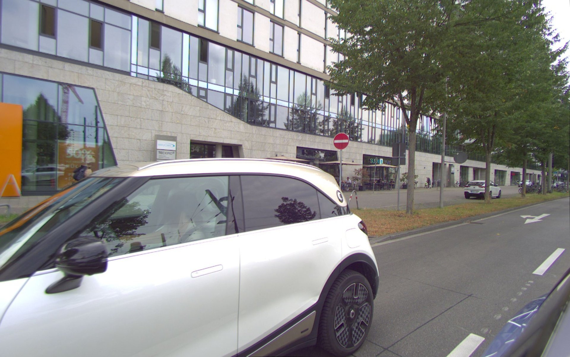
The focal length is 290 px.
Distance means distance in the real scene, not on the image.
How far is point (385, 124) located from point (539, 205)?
60.4 feet

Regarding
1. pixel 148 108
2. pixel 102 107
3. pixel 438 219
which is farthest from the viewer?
pixel 148 108

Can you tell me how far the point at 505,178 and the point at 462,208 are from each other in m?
70.3

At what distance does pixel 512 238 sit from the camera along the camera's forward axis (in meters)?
7.69

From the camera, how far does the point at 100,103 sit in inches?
621

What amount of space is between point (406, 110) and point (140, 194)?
11.6 m

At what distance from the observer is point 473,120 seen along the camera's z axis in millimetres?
15839

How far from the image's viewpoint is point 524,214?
43.1ft

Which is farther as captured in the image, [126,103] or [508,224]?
[126,103]

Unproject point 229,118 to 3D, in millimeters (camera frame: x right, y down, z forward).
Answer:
(-3653, -3824, 20849)

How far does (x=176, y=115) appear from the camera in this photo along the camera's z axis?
18.5 meters

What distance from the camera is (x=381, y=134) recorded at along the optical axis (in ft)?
118

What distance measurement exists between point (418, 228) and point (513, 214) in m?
7.85

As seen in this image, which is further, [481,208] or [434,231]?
[481,208]

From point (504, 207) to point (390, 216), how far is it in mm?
8336

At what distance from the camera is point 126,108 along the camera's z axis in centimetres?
1660

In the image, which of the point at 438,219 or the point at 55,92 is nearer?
the point at 438,219

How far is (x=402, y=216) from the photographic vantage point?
10.8 m

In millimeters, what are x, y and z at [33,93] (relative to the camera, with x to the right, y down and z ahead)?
(-11728, -3705, 13969)

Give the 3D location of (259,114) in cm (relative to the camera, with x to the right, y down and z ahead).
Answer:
(-175, -464, 2327)

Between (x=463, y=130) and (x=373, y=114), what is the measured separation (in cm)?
1643

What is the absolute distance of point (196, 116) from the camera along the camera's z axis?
63.2 feet

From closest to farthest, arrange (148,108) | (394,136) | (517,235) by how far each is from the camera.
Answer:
(517,235)
(148,108)
(394,136)
